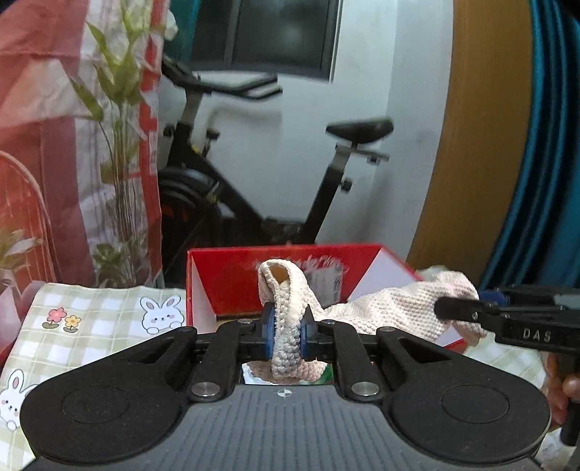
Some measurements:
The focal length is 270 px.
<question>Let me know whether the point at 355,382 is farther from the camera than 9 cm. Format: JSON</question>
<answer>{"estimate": false}</answer>
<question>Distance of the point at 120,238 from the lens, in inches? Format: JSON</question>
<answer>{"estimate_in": 27}</answer>
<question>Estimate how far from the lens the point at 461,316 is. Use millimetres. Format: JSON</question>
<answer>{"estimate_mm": 171}</answer>
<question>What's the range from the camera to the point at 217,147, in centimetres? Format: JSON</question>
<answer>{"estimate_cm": 121}</answer>
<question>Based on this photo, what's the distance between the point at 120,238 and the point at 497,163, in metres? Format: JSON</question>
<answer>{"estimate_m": 1.14}</answer>
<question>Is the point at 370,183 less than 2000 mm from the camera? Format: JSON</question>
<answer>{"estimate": true}</answer>
